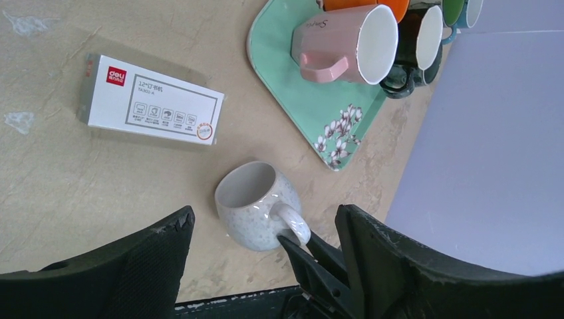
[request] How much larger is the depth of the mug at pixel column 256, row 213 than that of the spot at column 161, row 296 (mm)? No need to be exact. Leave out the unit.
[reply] 195
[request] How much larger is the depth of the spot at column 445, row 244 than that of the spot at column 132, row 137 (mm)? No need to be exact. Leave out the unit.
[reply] 478
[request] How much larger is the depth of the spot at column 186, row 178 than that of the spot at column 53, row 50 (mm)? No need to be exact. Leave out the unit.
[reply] 110
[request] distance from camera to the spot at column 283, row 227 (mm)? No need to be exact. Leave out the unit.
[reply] 311
